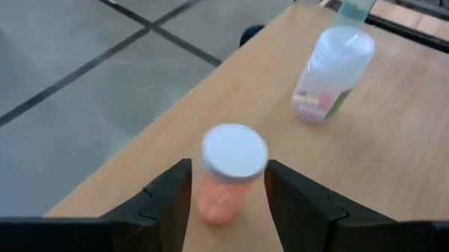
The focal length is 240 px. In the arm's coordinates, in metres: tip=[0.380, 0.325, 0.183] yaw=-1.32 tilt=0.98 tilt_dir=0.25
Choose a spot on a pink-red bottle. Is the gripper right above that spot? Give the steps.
Pink-red bottle: at (227, 188)
Spot straight below the gripper: (233, 171)
Error right in the image ≈ -0.002 m
Error up in the image ≈ -0.010 m
Image right, in the arm's axes = (cos(yaw), sin(yaw)) = (cos(-1.32), sin(-1.32)) = (0.248, -0.969)
Image up, in the arm's axes = (-sin(yaw), cos(yaw)) = (0.969, 0.248)
Move = error right * image right + error up * image up = -0.002 * (0.248, -0.969) + (-0.010) * (0.969, 0.248) = (-0.010, -0.001) m
New position = tip + move = (0.380, 0.325) + (-0.010, -0.001) = (0.370, 0.324) m
Distance to move = sqrt((-0.010)^2 + (-0.001)^2) = 0.010 m
Lined up (within 0.02 m)? 0.010 < 0.02, so yes
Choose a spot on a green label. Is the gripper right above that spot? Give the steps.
Green label: at (338, 104)
Spot straight below the gripper: (233, 171)
Error right in the image ≈ 0.078 m
Error up in the image ≈ 0.063 m
Image right, in the arm's axes = (cos(yaw), sin(yaw)) = (cos(-1.32), sin(-1.32)) = (0.248, -0.969)
Image up, in the arm's axes = (-sin(yaw), cos(yaw)) = (0.969, 0.248)
Move = error right * image right + error up * image up = 0.078 * (0.248, -0.969) + 0.063 * (0.969, 0.248) = (0.080, -0.060) m
New position = tip + move = (0.380, 0.325) + (0.080, -0.060) = (0.460, 0.265) m
Distance to move = sqrt(0.080^2 + (-0.060)^2) = 0.100 m
Lined up (within 0.02 m)? 0.100 >= 0.02, so no
